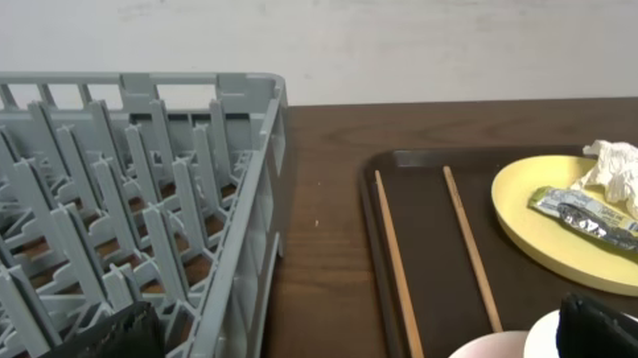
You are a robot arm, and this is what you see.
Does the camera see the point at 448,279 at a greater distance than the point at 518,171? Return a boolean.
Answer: false
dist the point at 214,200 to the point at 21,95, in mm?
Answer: 395 millimeters
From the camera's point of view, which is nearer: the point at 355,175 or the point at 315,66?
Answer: the point at 355,175
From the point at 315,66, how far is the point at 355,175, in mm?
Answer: 203 millimeters
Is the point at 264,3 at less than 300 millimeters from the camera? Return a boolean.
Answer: false
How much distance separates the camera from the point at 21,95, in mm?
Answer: 603 millimeters
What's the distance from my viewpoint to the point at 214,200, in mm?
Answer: 391 millimeters
